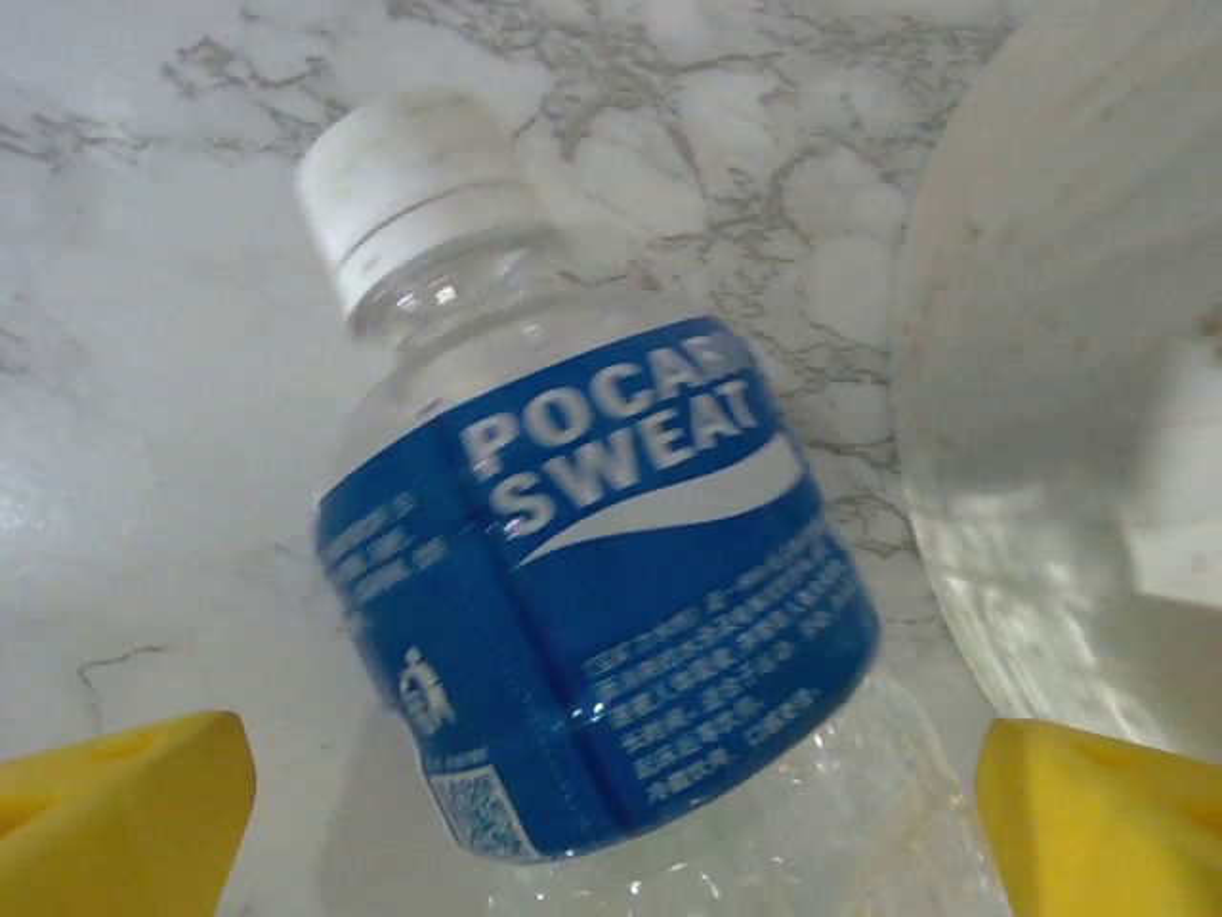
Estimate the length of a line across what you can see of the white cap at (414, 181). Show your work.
Physical span: about 4.0 cm
Endpoints: (311, 233), (506, 136)
Span in the image = sqrt((506 - 311)^2 + (233 - 136)^2) = 218 px
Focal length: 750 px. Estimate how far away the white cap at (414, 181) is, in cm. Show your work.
Distance from the camera = focal length * physical span / span in the image = 750 * 4.0 / 218 = 13.8 cm
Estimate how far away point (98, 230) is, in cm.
12.9
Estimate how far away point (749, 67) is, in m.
0.151
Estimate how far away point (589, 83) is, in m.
0.146
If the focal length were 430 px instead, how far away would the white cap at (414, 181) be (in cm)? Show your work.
Distance from the camera = focal length * physical span / span in the image = 430 * 4.0 / 218 = 7.9 cm
